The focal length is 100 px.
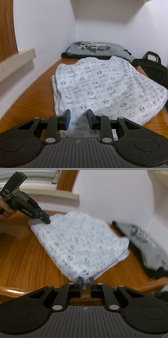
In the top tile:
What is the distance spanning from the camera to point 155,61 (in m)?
0.641

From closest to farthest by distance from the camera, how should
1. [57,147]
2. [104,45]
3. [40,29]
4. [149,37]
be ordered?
[57,147] → [40,29] → [104,45] → [149,37]

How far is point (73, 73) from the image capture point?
0.803 ft

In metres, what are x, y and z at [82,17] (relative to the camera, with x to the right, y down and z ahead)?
(-0.004, -0.489, 0.586)

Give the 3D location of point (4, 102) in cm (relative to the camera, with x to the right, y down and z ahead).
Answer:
(-19.2, 4.4, 17.4)

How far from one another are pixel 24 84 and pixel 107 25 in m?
0.651

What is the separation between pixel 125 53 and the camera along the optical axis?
454 mm

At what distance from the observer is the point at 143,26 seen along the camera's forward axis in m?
0.535

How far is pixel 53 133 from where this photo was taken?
6.4 centimetres

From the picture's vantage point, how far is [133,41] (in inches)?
24.53

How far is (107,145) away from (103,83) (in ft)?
0.565

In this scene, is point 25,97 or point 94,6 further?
point 94,6

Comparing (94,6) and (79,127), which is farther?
(94,6)

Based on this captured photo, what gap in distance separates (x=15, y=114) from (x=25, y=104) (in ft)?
0.125

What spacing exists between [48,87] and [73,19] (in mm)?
542

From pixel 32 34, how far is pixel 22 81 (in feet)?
0.485

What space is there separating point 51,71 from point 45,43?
11.0 cm

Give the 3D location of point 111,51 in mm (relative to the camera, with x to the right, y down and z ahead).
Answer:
(135, -159, 449)

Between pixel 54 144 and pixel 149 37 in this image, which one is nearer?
pixel 54 144

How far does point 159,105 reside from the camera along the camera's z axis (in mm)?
146

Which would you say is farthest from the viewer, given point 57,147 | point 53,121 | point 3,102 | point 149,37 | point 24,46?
point 149,37

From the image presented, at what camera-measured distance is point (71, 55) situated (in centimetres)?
47.2

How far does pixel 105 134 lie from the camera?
0.065m
